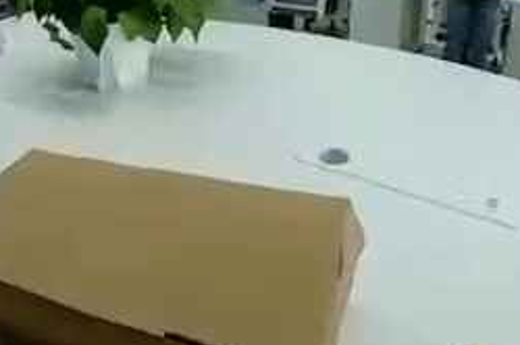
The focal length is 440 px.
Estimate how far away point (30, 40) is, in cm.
125.6
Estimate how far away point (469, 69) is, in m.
0.86
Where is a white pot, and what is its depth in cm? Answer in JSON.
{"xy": [123, 63], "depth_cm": 78.7}
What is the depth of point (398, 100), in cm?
71.0
